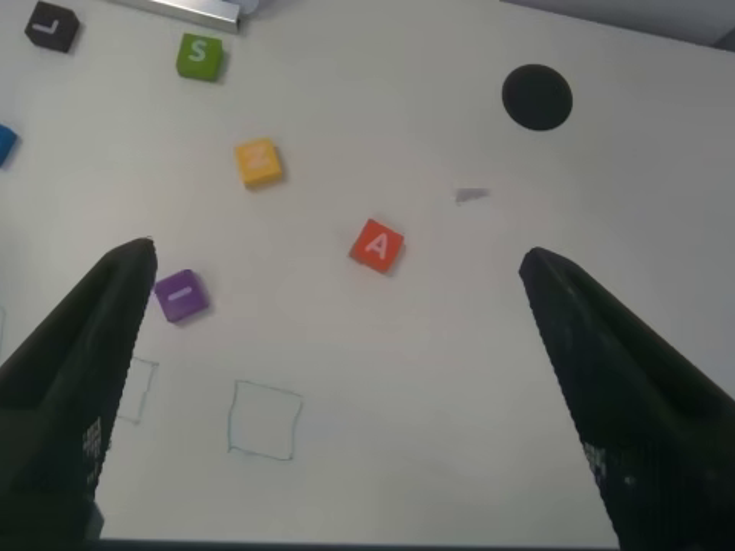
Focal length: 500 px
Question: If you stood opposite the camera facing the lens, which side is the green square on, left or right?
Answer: right

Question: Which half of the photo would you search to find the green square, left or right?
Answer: left

